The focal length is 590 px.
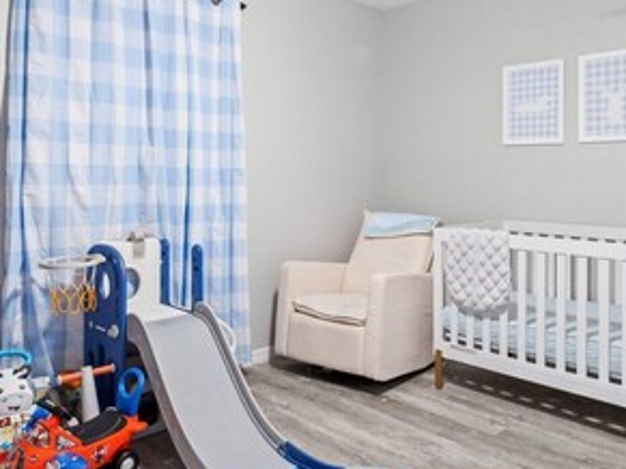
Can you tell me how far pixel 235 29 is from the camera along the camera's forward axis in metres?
3.45

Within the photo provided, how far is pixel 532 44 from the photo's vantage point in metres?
3.49

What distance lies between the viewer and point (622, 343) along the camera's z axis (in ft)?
8.32

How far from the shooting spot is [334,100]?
13.5 feet

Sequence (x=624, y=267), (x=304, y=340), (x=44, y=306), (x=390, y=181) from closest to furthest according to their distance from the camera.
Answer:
(x=624, y=267) → (x=44, y=306) → (x=304, y=340) → (x=390, y=181)

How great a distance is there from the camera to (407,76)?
4237 mm

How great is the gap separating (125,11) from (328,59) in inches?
56.9

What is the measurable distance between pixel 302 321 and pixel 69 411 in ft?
4.24

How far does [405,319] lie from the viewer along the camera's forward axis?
336cm

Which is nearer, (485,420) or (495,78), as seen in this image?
(485,420)

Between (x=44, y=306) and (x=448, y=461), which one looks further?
(x=44, y=306)

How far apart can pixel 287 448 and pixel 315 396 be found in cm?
89

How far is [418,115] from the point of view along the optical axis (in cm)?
419

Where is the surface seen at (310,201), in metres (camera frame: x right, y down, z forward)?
(0.00, -0.24, 4.05)

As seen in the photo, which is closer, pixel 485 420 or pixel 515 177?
pixel 485 420

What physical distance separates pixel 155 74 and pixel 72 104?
46 cm

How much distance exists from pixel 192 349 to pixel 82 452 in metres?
0.56

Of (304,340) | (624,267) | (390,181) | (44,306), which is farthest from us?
(390,181)

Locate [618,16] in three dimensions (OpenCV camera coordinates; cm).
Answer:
(169, -121, 308)

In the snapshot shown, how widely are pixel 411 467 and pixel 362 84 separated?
9.05ft

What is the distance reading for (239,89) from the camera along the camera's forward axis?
11.5ft

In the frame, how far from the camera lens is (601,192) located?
128 inches

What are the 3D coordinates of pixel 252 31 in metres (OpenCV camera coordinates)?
(-0.36, -1.27, 3.65)
